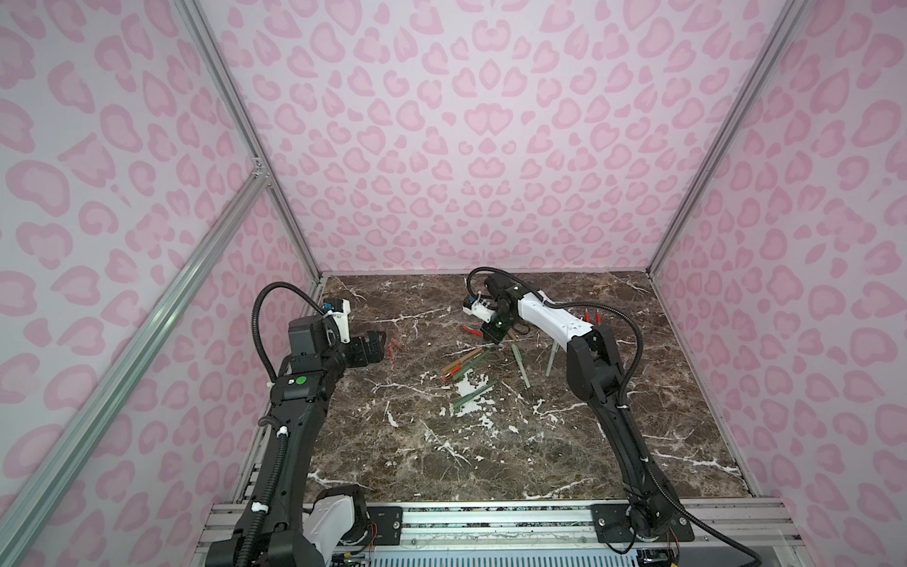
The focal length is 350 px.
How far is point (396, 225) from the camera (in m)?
1.123
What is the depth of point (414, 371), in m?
0.990
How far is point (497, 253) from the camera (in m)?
1.212
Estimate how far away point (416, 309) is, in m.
1.137
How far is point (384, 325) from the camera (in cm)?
109.8
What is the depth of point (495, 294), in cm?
90.9
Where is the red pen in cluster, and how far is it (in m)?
(447, 376), 0.972 m
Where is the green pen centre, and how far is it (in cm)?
(516, 349), 102.5 cm
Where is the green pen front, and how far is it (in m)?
(493, 383), 0.960 m
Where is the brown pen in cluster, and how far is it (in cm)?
(481, 350), 102.3 cm
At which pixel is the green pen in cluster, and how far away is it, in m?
(470, 364), 0.995 m
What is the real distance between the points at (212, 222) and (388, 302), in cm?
51.2
